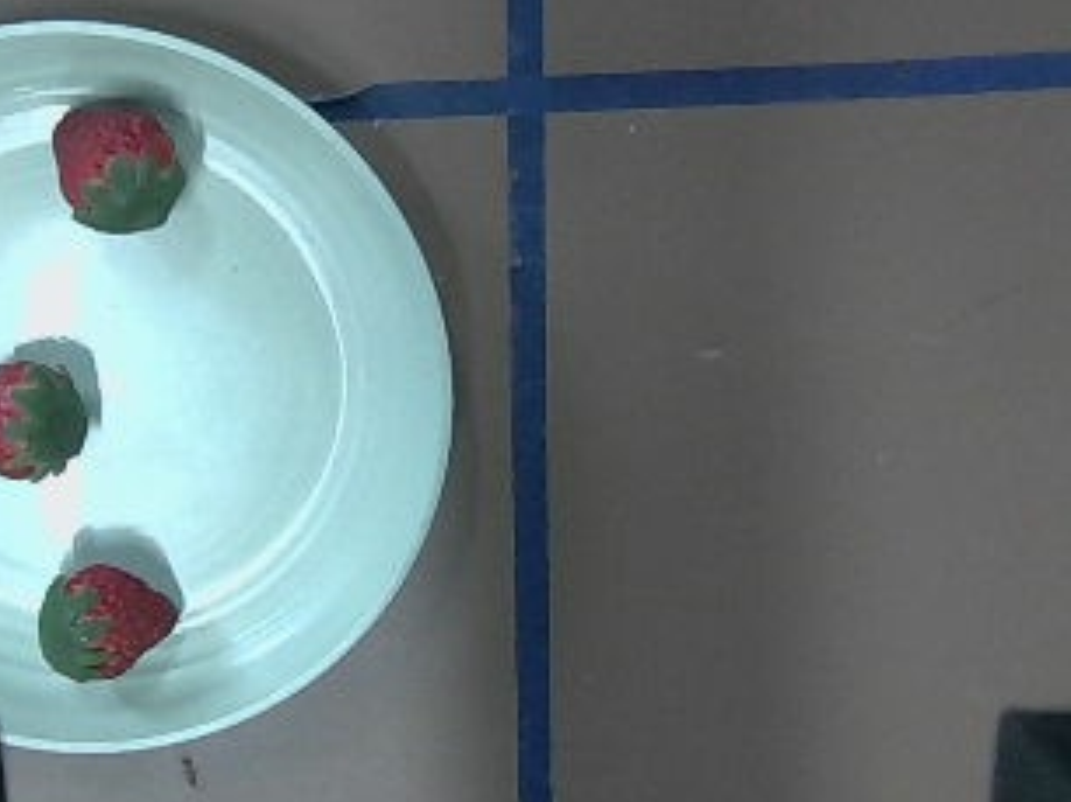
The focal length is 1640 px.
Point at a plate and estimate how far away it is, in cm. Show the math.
Pixel: (337, 344)
Edge pixels: (77, 22), (77, 754)
Span in pixels = 754 - 22 = 732 px
Physical span ≈ 19.7 cm
Distance = focal length × physical span / span in pixels = 1640 × 19.7 / 732 = 44.1 cm
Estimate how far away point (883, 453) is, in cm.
46.1
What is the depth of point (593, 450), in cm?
46.0
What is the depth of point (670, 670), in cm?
47.6
